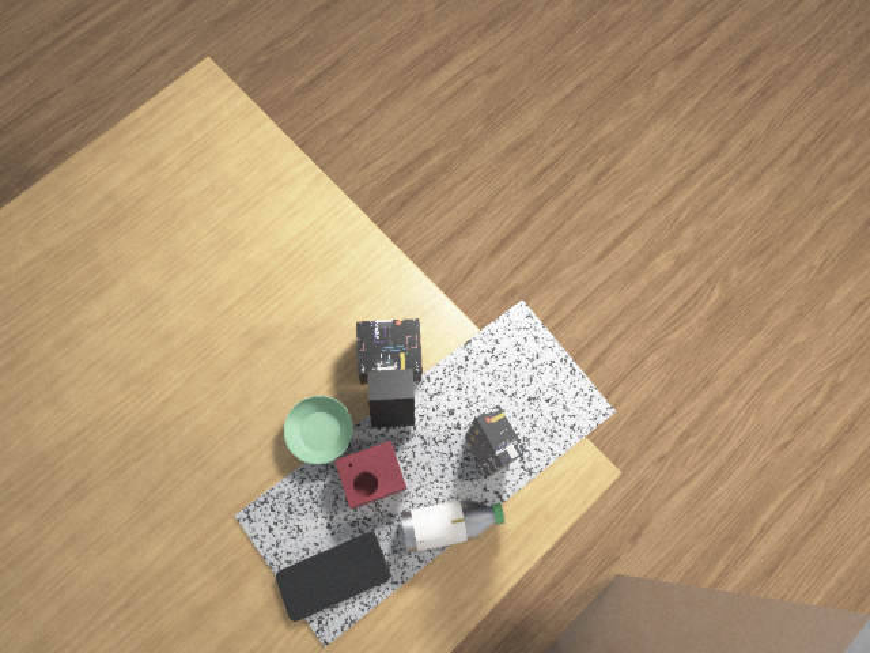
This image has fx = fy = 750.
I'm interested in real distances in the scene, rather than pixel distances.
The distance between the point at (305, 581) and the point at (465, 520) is 0.25 m.
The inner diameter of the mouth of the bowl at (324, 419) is 0.10 m.
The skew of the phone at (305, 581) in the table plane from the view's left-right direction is 23°.
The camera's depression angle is 74°.
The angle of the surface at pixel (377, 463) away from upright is 90°.
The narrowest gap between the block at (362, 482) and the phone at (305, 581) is 0.04 m.
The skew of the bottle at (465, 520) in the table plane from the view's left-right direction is 11°.
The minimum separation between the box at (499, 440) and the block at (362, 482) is 0.11 m.
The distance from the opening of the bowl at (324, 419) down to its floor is 0.02 m.
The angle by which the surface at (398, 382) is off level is 18°.
